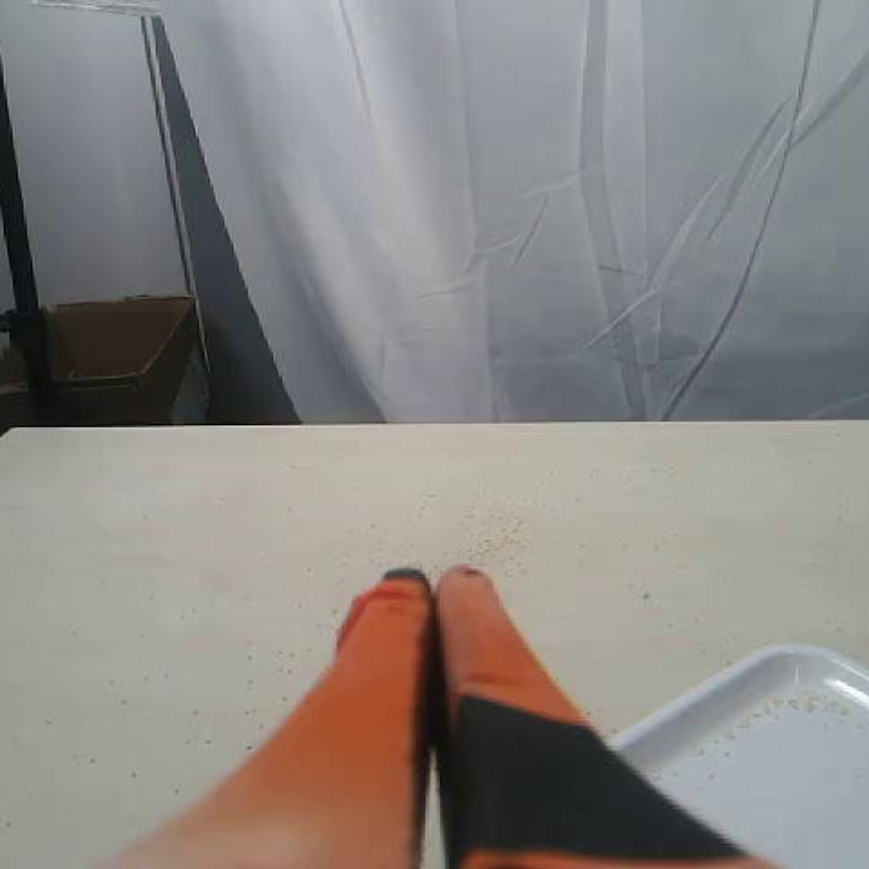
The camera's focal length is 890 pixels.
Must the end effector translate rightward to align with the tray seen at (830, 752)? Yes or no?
yes

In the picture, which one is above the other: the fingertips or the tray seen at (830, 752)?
the fingertips

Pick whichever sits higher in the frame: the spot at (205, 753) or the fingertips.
the fingertips

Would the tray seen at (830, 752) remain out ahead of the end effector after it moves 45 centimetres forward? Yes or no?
no

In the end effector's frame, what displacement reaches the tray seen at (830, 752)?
right: 17.2 centimetres / down: 20.8 centimetres / forward: 20.8 centimetres

